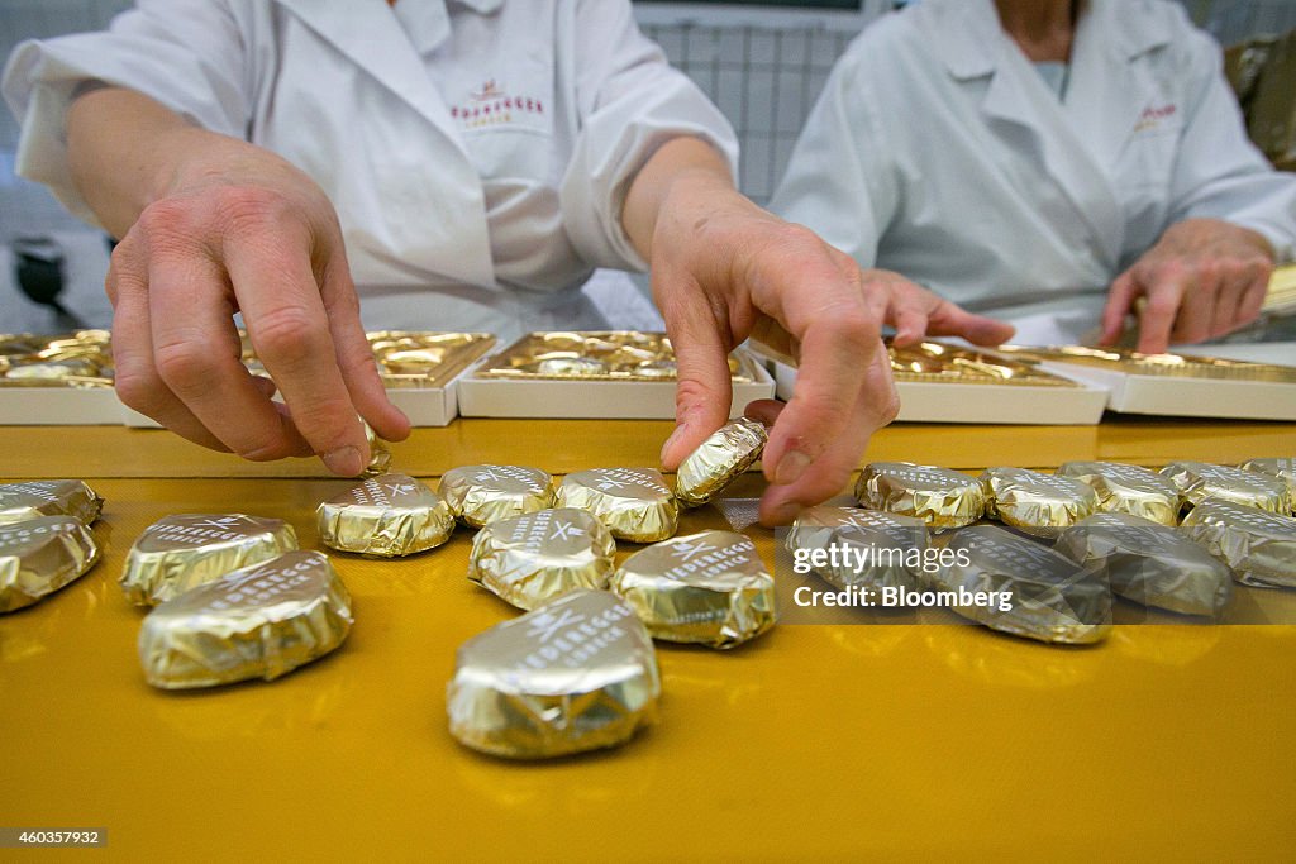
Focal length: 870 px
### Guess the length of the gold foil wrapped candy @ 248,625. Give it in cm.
5.2

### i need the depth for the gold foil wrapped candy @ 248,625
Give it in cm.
20.8

